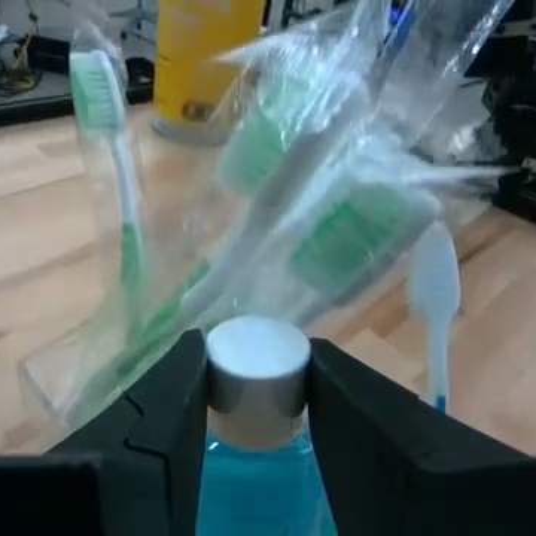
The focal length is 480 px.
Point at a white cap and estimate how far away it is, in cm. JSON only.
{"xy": [258, 347], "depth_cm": 9.9}
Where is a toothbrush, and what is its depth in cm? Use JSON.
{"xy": [96, 88], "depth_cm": 17.0}
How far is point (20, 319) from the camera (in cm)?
29.1
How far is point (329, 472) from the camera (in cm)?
8.7
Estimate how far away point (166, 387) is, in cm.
7.9
